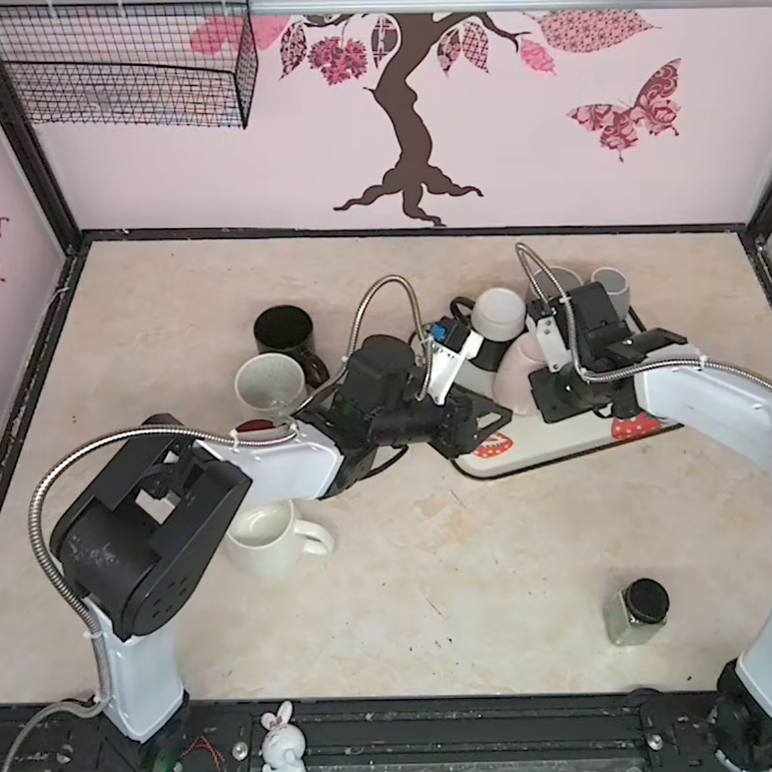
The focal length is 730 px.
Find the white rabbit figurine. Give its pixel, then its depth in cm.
(284, 740), 73.6 cm
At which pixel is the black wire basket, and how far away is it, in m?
(60, 46), 0.962 m
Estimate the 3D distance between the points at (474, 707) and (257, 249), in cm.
74.0
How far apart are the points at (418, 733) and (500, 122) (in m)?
0.837
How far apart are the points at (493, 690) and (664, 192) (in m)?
0.831
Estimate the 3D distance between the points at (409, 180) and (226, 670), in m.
0.760
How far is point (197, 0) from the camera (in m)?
0.928
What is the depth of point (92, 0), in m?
0.919
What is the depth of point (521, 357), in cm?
95.2
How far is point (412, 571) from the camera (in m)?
0.875
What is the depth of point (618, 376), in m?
0.681
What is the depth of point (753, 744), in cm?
67.2
